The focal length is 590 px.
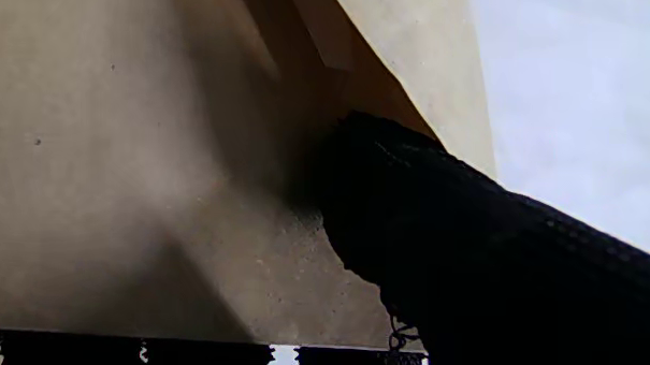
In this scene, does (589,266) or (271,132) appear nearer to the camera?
(589,266)

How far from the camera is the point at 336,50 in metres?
0.111

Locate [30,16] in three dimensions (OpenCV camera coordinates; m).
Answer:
(-0.042, -0.024, 0.079)

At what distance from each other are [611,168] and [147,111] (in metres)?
0.600

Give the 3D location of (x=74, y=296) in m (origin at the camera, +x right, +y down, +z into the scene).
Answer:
(-0.037, 0.017, 0.083)

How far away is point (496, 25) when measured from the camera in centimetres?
63.2

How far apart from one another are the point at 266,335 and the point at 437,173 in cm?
4.4

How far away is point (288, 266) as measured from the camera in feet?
0.346

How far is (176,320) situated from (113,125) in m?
0.033

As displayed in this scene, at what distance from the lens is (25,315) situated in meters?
0.079

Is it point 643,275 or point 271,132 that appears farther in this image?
point 271,132

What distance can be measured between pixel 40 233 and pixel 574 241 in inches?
2.67

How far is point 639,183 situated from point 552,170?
3.47 inches

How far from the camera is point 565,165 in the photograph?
1.962ft

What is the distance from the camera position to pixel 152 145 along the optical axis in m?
0.090

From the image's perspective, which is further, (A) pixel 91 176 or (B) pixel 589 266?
(A) pixel 91 176

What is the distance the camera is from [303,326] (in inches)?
4.24

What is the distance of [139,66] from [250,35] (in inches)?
0.82

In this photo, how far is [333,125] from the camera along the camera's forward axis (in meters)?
0.106

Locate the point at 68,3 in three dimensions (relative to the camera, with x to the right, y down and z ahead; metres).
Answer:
(-0.038, -0.027, 0.082)

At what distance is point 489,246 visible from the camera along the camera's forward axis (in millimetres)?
69
